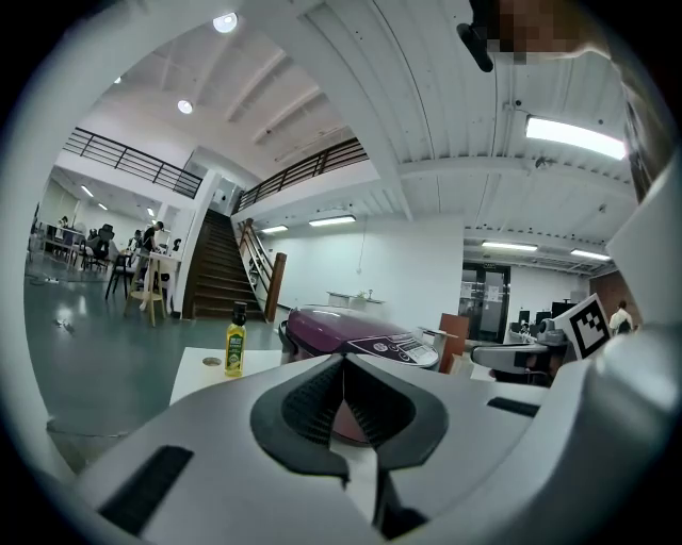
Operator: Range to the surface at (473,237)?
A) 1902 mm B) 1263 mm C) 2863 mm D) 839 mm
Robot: C
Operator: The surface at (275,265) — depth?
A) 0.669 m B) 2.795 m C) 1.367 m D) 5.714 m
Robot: B
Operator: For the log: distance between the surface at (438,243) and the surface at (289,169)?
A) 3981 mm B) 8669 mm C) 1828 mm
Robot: A
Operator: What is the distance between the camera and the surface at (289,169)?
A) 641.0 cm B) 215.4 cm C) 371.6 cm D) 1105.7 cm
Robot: C
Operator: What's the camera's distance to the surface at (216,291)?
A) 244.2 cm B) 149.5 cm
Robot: A
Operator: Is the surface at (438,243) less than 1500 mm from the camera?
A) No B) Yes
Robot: A
